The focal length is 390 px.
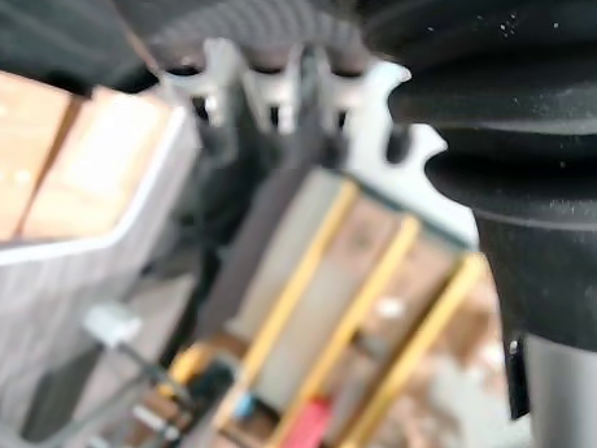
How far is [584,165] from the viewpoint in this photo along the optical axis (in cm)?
6.1

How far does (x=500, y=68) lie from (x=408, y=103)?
0.68 inches

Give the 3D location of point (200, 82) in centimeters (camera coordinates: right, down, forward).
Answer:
(-3.3, -4.7, 13.4)

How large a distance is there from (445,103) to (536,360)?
64 mm

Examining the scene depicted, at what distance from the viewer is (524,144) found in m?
0.065

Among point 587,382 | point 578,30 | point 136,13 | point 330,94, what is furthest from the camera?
point 330,94

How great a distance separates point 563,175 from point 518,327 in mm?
46

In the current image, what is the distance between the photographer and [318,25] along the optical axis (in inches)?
4.24

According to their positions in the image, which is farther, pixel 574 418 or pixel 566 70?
pixel 574 418

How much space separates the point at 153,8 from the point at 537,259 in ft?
0.339

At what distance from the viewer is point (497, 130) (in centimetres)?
6.6

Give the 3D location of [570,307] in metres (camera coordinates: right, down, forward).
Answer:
(0.054, 0.017, 0.079)

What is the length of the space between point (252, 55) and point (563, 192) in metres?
0.095

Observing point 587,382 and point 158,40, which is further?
point 158,40

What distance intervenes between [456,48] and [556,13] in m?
0.013

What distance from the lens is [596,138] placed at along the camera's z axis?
59 millimetres

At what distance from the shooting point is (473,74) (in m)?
0.062

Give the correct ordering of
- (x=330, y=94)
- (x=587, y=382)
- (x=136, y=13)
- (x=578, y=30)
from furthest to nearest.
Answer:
(x=330, y=94) → (x=136, y=13) → (x=587, y=382) → (x=578, y=30)

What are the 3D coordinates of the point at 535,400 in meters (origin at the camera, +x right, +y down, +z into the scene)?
(0.064, 0.048, 0.106)

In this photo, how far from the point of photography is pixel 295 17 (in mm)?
104

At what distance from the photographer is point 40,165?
434 mm

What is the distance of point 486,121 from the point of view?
0.207 feet

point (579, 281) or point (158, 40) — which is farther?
point (158, 40)
